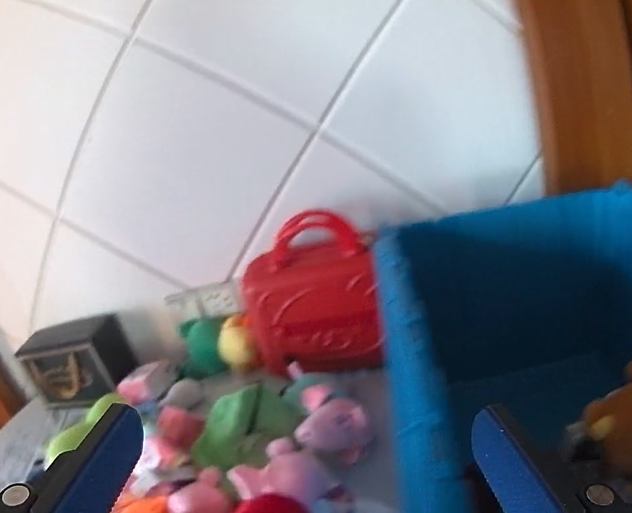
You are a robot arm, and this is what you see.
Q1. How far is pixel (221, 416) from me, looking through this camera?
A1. approx. 560 mm

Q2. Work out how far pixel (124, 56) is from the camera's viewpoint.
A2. approx. 669 mm

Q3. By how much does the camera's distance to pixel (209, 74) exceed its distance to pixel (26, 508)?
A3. approx. 640 mm

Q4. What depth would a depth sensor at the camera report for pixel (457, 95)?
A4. approx. 721 mm

